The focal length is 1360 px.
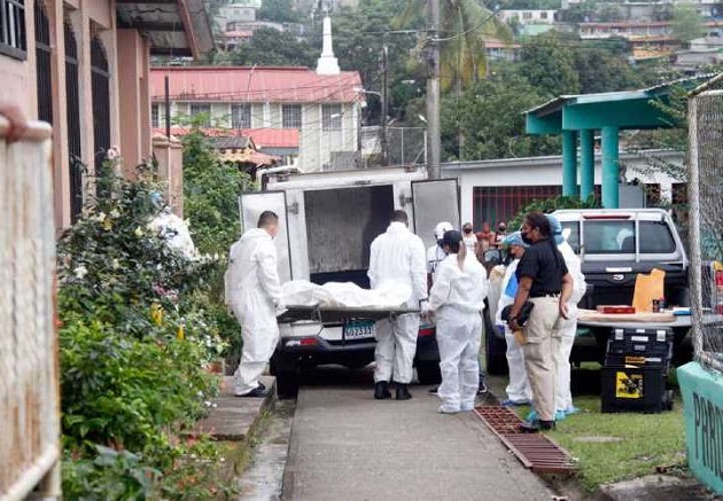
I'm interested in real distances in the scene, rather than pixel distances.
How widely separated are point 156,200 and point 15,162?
647 cm

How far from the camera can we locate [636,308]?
13.6 meters

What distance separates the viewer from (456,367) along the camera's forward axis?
12836 mm

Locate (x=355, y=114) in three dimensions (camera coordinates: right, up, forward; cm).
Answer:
(-28, 604, 6028)

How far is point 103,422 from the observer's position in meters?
6.47

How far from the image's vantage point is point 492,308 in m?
15.1

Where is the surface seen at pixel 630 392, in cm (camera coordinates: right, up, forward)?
(242, -128, 1227)

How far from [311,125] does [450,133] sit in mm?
10759

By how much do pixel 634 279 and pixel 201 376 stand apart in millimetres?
7338

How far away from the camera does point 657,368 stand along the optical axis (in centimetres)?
1216

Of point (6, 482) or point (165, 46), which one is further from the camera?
point (165, 46)

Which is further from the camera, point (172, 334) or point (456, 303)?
point (456, 303)

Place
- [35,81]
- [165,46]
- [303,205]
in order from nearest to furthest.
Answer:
1. [35,81]
2. [303,205]
3. [165,46]

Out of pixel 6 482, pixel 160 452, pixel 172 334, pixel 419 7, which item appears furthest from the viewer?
pixel 419 7

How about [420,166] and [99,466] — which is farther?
[420,166]

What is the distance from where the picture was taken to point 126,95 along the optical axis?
54.8 ft

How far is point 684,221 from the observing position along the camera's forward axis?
62.7ft

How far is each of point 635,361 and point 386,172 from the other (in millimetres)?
4726

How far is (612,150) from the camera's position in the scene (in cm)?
2359

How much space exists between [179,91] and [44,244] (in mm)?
50417

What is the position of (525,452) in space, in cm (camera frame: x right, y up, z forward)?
(124, -153, 1034)

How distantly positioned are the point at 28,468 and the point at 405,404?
33.1ft

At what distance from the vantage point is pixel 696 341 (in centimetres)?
838
